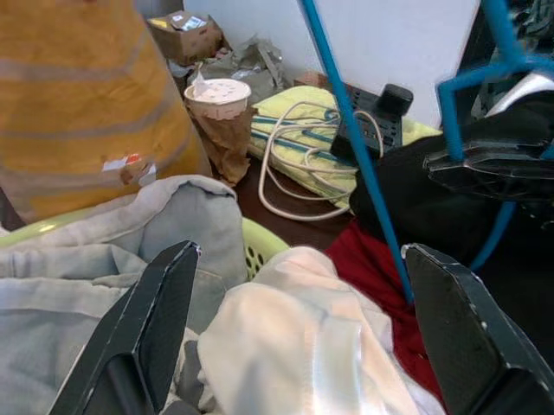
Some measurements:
Is the point at column 364, row 114 less than 1000 mm from the camera? Return a boolean.
True

Which is closer to the camera if you compare the point at column 304, row 301 and the point at column 106, row 355?
The point at column 106, row 355.

Estimate the camera's range to the point at column 199, row 190.
~321 mm.

Which of the point at column 321, row 54 or the point at column 425, row 283 is the shorter distance from the camera?
The point at column 425, row 283.

